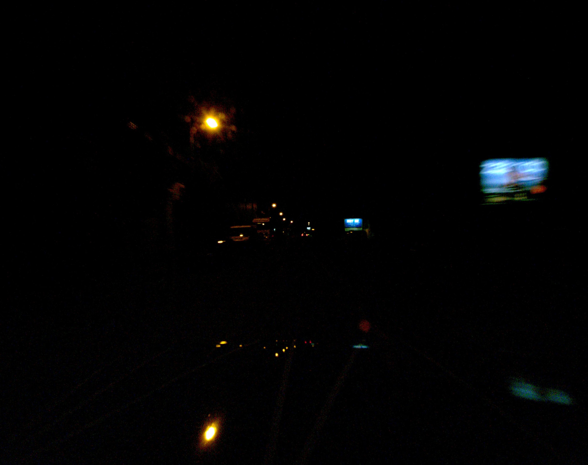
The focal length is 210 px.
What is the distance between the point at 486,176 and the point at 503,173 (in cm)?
98

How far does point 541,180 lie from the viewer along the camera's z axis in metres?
11.4

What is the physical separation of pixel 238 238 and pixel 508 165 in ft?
56.0

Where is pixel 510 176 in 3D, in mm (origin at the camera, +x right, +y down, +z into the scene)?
(11917, -3190, 11416)

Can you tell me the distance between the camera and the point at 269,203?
5769 centimetres

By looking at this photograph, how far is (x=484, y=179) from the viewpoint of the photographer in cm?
1142

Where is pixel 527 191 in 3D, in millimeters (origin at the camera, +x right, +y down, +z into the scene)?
(12853, -2396, 11419)

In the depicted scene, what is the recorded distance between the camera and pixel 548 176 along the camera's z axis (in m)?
11.4

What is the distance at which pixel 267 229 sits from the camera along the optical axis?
1017 inches

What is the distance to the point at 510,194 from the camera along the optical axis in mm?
11445

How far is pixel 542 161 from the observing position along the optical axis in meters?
11.4

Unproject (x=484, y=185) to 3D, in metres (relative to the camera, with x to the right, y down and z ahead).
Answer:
(10.44, -2.70, 11.40)

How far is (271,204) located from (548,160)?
167 ft

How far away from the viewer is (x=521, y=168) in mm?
11408

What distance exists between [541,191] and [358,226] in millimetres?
31952

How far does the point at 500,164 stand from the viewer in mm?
11430
